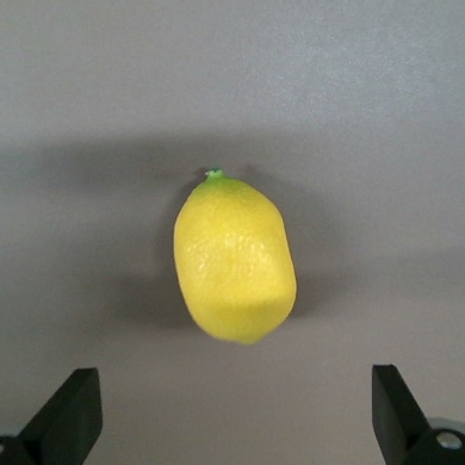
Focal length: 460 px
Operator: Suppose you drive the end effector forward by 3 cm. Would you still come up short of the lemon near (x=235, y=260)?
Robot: yep
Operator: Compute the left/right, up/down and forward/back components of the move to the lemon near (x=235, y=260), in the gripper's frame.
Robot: left by 0.4 cm, up by 2.7 cm and forward by 5.7 cm
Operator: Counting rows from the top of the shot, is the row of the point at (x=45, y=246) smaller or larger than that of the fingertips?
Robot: smaller
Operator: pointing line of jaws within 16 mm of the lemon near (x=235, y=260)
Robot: nope
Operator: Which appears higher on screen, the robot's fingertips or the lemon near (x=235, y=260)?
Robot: the lemon near (x=235, y=260)
